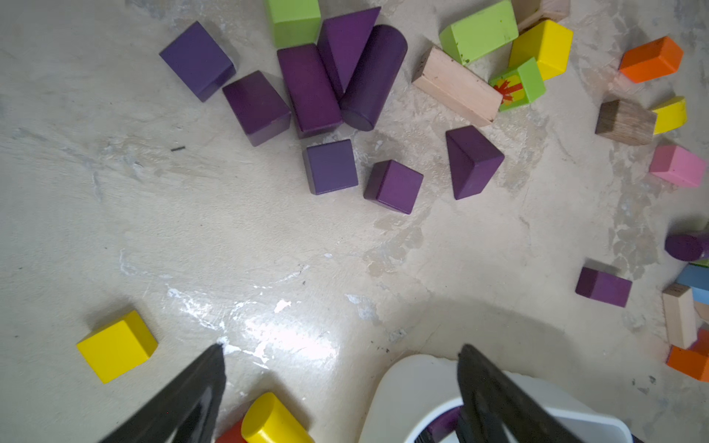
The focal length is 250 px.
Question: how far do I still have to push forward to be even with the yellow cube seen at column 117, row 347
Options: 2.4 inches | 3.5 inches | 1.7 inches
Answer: 1.7 inches

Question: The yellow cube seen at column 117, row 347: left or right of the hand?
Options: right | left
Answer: left

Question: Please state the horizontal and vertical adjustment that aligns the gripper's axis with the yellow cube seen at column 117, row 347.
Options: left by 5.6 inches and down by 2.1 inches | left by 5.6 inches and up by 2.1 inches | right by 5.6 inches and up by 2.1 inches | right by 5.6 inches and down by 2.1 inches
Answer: left by 5.6 inches and down by 2.1 inches

